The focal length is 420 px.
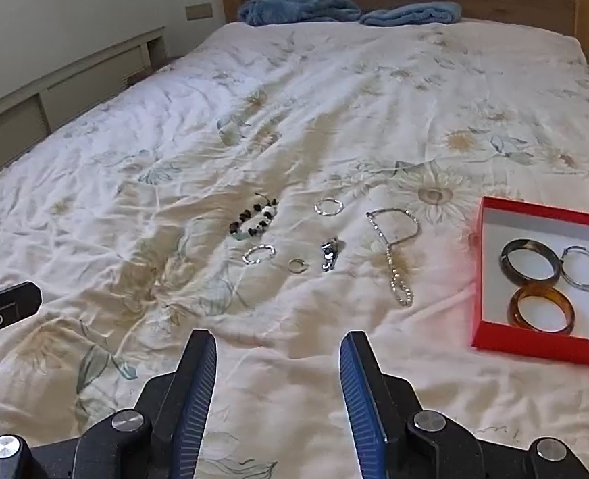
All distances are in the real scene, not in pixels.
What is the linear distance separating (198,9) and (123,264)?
207.1 centimetres

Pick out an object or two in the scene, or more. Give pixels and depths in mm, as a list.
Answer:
- box (565, 354): 318 mm

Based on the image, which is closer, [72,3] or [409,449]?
[409,449]

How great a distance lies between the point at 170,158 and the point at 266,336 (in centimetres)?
44.4

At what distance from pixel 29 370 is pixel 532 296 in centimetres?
52.3

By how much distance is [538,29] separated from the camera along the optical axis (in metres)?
1.261

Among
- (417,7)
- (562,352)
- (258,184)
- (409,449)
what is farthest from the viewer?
(417,7)

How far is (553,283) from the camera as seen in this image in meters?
0.401

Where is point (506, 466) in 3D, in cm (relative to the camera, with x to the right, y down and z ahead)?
(4.4, 4.6, 6.8)

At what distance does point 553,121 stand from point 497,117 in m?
0.143

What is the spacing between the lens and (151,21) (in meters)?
2.067

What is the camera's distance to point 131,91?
129.0cm

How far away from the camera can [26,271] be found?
1.645 feet

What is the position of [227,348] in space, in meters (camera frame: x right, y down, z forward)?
(-0.065, 0.106, 0.391)

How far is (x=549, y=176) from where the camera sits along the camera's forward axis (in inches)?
22.23

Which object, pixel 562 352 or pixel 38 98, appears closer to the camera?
pixel 562 352

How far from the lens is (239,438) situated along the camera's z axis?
295 mm

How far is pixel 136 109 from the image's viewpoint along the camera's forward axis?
1084mm
